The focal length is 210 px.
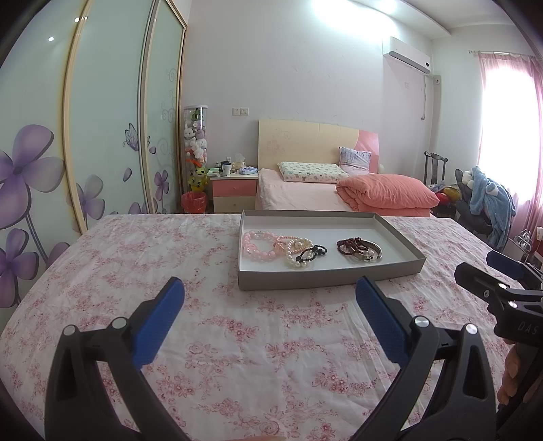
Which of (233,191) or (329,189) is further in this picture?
(233,191)

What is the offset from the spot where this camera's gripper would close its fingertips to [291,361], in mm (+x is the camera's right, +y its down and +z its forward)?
(22, 114, 54)

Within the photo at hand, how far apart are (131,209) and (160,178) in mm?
543

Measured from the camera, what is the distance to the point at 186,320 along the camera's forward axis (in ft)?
0.732

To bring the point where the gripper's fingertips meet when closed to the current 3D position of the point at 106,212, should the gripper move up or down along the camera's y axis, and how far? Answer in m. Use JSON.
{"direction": "up", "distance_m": 0.083}

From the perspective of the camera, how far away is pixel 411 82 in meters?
1.976

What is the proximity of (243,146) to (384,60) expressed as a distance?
7.471ft

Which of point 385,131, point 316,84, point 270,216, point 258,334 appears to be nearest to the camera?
point 258,334

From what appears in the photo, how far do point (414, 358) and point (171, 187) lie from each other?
223.4cm

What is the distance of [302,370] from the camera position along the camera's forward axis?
17.4 centimetres

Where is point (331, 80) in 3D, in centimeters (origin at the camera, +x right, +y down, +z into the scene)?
(71.7, -165.8, 197.3)

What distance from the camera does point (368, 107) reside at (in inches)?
84.21

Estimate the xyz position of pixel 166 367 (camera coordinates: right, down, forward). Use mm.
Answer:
(-110, 154, 159)

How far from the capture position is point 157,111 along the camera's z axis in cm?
142.3

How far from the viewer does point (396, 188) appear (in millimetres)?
1244

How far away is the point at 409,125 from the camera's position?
2268 mm

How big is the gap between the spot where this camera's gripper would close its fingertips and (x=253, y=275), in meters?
0.145

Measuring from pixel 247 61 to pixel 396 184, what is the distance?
196.4 cm

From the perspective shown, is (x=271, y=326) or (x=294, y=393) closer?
(x=294, y=393)

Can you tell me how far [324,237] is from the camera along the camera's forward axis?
42.7 centimetres

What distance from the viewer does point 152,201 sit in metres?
1.486

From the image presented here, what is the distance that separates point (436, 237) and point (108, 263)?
30.38 inches

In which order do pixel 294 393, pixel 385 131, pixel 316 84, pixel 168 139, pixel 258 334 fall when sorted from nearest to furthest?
1. pixel 294 393
2. pixel 258 334
3. pixel 168 139
4. pixel 316 84
5. pixel 385 131

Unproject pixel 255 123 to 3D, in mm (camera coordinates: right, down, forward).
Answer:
(-168, -1087, 2132)

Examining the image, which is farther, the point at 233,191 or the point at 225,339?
the point at 233,191

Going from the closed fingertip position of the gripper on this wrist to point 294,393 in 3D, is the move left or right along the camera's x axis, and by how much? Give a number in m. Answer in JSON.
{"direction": "right", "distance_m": 0.023}

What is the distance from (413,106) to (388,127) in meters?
0.653
